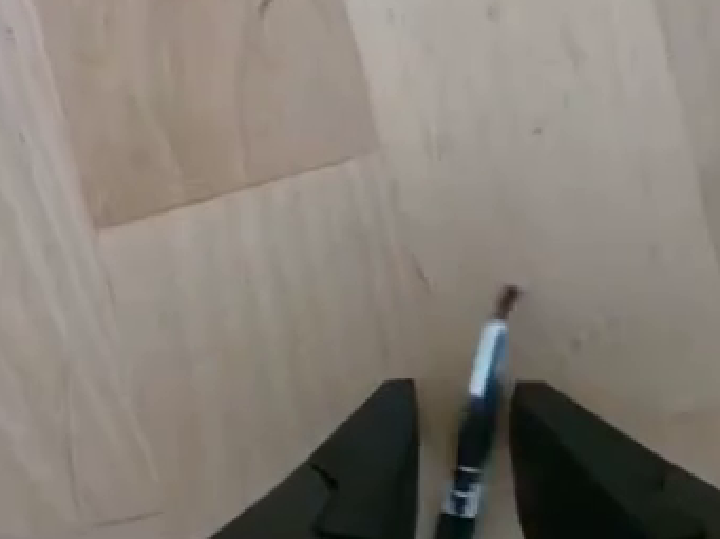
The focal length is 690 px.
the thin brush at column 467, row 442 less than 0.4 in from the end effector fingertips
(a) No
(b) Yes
a
